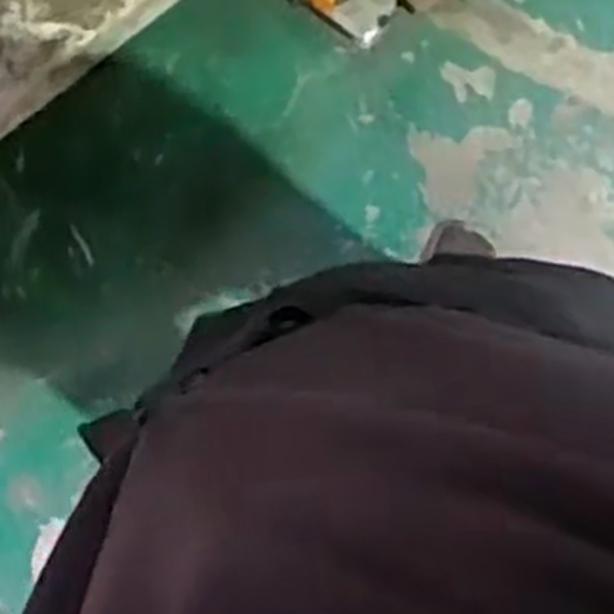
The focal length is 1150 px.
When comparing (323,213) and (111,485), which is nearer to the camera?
(111,485)

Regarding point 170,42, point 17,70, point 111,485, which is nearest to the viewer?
point 111,485

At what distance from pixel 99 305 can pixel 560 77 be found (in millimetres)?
675

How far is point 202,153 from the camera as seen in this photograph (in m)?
1.528

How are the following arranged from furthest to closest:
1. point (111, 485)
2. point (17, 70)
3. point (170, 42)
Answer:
1. point (170, 42)
2. point (17, 70)
3. point (111, 485)

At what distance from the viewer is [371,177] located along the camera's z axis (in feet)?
5.048

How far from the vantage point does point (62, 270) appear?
155.3 centimetres

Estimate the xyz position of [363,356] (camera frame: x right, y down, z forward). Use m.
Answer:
(0.022, 0.019, 0.454)

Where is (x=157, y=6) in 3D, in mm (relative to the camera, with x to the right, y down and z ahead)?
(-183, -368, 1399)

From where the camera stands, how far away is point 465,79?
5.010 feet

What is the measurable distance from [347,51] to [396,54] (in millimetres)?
65

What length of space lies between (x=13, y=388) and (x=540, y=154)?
0.774 m

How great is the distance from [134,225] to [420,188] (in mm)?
389

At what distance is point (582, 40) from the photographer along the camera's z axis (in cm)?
154.6

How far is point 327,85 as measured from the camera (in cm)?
153.4

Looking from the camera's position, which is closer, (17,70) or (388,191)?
(17,70)

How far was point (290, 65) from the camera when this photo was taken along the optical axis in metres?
1.528

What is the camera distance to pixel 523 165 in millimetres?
1524

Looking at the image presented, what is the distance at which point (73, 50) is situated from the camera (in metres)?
1.365

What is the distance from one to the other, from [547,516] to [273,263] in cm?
126.6

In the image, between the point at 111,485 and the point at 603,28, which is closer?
the point at 111,485

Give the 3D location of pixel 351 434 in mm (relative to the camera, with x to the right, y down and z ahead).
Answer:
(15, 42, 380)

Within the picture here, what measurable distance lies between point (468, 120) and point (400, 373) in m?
1.150
